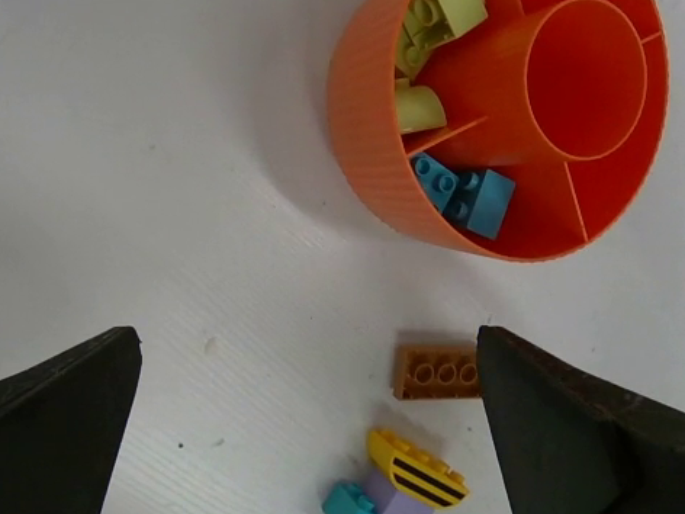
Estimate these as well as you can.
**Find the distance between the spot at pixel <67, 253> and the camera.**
Approximately 26.8 cm

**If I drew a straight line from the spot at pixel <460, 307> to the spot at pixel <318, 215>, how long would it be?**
Approximately 11.1 cm

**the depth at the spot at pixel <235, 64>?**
Approximately 28.7 cm

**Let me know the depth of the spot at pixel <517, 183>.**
Approximately 28.2 cm

